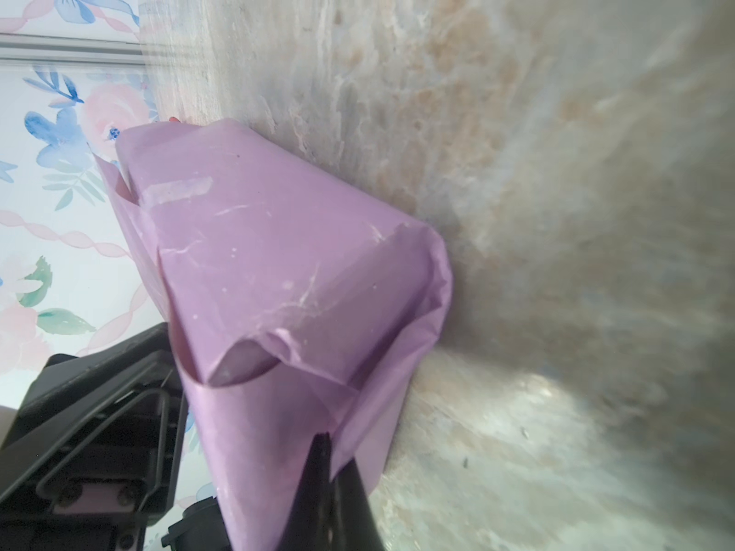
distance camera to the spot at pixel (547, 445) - 9.3 cm
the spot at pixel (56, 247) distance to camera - 51.3 cm
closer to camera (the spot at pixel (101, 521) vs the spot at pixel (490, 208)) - the spot at pixel (490, 208)
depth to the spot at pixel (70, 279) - 52.3 cm
